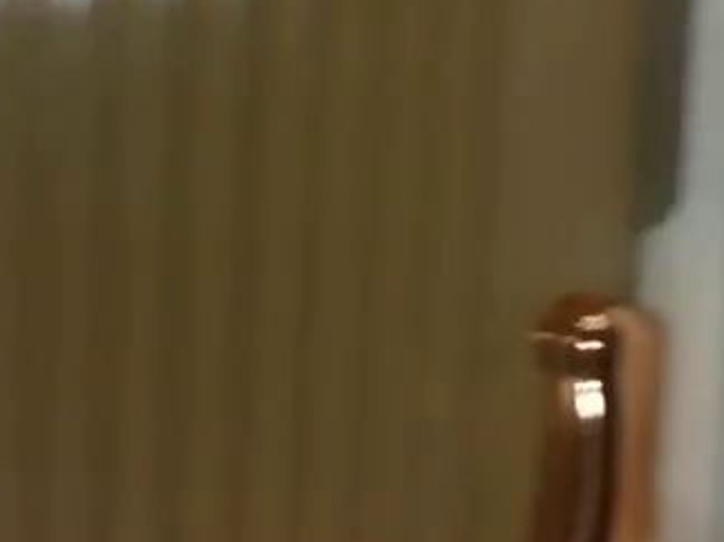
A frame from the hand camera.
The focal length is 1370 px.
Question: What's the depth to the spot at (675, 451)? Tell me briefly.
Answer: Estimated at 21.0 cm.

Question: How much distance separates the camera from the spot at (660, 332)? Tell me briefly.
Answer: Approximately 20.8 cm.

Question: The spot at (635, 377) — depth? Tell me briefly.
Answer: Maybe 20.3 cm.

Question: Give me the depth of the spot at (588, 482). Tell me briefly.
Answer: 20.5 cm or so.

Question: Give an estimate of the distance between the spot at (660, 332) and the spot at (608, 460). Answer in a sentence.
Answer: I get 2.1 cm.

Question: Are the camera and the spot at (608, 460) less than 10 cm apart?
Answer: Nope.

